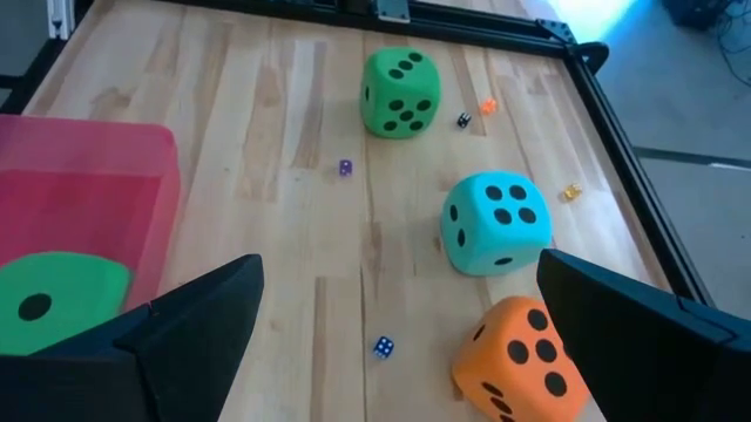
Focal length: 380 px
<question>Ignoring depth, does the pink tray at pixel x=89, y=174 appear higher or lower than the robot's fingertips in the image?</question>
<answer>higher</answer>
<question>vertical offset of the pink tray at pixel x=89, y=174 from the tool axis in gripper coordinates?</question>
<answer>down: 4.3 centimetres</answer>
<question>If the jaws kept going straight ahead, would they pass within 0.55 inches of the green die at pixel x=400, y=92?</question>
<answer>no</answer>
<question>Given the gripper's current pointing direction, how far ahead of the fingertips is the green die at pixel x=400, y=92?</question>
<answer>34.2 centimetres</answer>
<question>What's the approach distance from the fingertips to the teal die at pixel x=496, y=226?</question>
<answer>21.4 centimetres</answer>
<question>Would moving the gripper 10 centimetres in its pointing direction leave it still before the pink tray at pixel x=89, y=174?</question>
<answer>yes</answer>
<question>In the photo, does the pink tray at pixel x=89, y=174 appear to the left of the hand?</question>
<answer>yes</answer>
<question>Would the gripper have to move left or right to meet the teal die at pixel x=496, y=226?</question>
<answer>right</answer>
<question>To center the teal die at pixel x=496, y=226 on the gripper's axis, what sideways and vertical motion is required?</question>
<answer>right: 9.7 centimetres / down: 7.7 centimetres</answer>
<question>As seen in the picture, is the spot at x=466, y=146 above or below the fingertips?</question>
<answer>above</answer>
